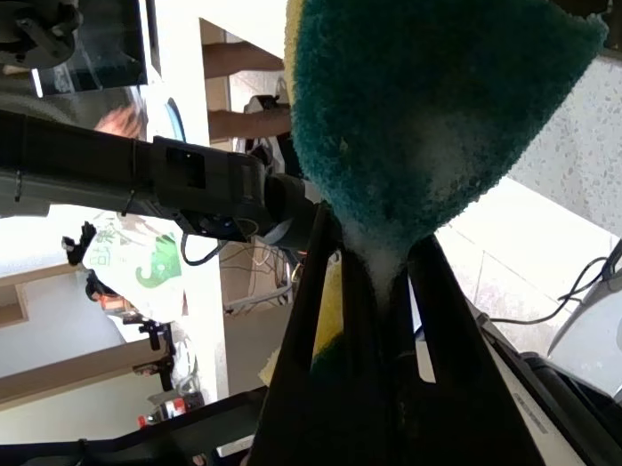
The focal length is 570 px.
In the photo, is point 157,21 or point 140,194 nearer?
point 140,194

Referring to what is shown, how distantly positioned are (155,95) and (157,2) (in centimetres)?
26.8

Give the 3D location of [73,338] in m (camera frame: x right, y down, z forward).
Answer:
(-2.156, 0.953, 5.197)

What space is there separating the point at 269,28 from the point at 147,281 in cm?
111.8

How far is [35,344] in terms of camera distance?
507.5 cm

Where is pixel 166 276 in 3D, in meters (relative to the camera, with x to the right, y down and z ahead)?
(-0.431, 0.128, 1.713)

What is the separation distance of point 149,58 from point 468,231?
1093 mm

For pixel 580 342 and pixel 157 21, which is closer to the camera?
pixel 580 342

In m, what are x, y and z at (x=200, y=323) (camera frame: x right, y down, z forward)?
(-0.329, 0.268, 1.711)

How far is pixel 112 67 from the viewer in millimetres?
1402

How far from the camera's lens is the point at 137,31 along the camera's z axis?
1377mm

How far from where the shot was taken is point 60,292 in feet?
17.651

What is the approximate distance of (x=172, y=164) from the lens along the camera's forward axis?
21.65 inches

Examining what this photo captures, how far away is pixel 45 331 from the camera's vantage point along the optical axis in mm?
5172

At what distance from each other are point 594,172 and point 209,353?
1.496 meters

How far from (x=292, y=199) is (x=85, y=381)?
3.474 metres

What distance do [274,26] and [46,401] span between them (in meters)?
3.529

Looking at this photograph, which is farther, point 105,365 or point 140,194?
point 105,365

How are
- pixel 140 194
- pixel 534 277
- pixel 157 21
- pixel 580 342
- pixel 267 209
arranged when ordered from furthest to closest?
pixel 534 277, pixel 157 21, pixel 580 342, pixel 267 209, pixel 140 194

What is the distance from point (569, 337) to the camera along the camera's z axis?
120.0cm

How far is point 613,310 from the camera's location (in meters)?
1.094

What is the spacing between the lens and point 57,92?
137.1 centimetres

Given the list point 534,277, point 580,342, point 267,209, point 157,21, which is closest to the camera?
point 267,209
